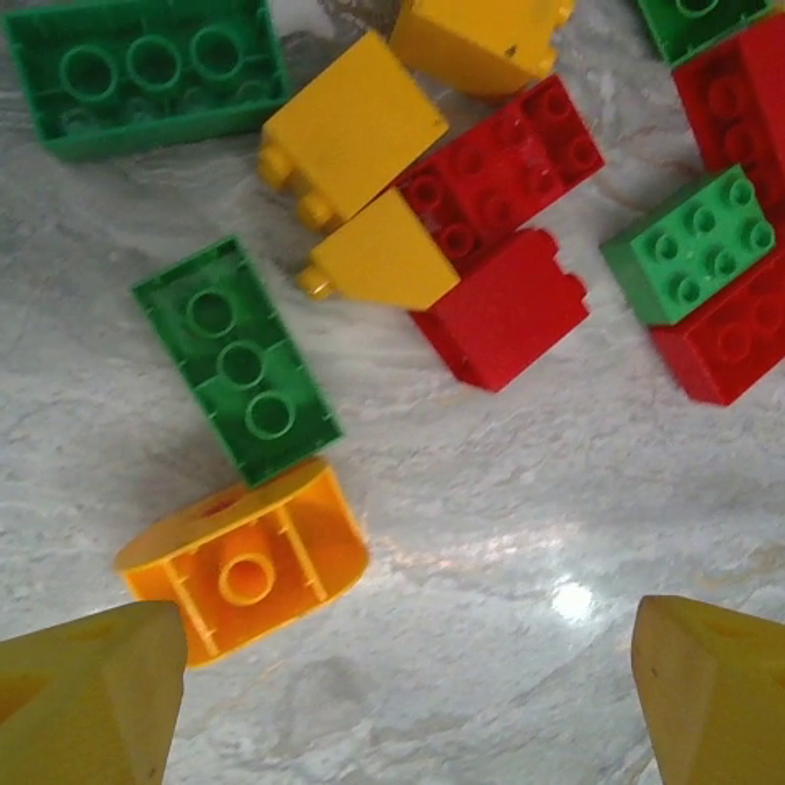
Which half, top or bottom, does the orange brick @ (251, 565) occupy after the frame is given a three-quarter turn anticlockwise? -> top
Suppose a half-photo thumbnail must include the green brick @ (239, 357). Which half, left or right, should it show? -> left
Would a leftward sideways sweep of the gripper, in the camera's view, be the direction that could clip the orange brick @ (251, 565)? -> yes
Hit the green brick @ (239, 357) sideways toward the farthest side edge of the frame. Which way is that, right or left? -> right
